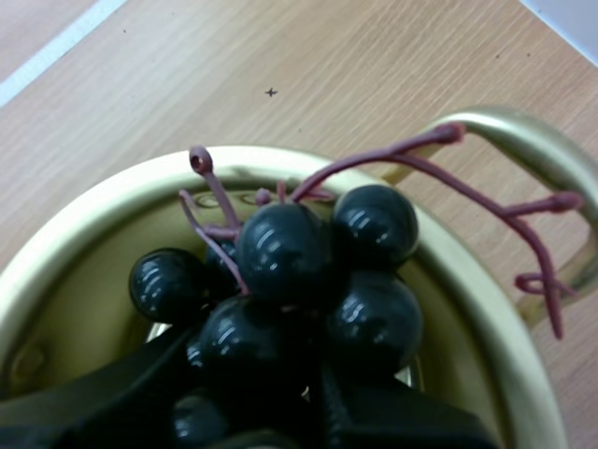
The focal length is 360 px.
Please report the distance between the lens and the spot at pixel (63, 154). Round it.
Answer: ~19 cm
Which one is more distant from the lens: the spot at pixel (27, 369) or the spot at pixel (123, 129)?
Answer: the spot at pixel (123, 129)
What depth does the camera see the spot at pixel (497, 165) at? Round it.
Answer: ~16 cm
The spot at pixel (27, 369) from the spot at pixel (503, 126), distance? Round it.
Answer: ~15 cm
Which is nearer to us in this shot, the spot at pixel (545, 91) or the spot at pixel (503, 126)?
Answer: the spot at pixel (503, 126)
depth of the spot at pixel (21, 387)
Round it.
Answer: ~11 cm
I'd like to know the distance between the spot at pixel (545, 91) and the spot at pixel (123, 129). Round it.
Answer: ~21 cm
